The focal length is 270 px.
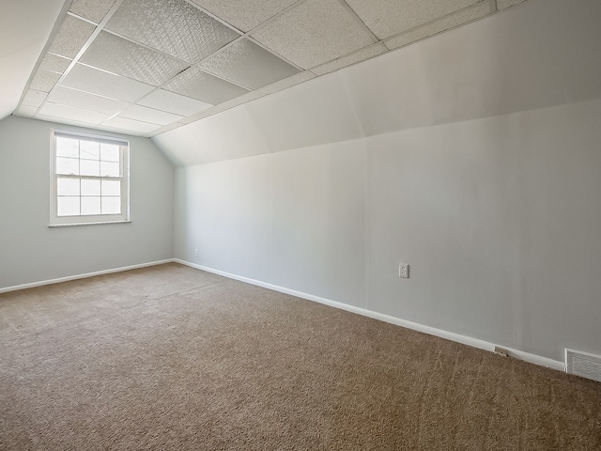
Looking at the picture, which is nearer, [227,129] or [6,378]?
[6,378]

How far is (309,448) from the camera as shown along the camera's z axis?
1.33 metres

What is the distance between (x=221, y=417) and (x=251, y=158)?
3.21 metres

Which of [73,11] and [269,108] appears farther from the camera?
[269,108]

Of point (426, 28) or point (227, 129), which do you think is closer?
point (426, 28)

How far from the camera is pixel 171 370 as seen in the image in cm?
198

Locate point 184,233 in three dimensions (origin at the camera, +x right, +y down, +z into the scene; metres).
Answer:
(-2.21, 0.15, 5.22)

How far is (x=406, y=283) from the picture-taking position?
269 cm

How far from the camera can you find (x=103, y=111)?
3449 mm

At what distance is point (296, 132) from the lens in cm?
322

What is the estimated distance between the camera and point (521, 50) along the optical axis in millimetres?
1796

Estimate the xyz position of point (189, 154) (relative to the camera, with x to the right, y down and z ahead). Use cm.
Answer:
(-192, -122, 473)

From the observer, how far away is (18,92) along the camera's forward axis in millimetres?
2740

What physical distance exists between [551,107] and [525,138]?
0.78 feet

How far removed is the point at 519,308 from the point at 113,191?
565 centimetres

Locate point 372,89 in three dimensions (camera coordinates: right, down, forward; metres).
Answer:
(0.64, -1.21, 2.44)

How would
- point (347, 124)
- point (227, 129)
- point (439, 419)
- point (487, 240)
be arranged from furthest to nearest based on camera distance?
point (227, 129)
point (347, 124)
point (487, 240)
point (439, 419)

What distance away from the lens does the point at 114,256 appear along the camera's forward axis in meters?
4.62

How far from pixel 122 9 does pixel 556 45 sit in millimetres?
2673

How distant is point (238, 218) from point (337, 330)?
236cm

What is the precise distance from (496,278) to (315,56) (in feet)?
7.50

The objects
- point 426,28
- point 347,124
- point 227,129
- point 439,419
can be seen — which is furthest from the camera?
point 227,129

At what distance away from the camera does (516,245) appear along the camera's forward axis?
213 centimetres
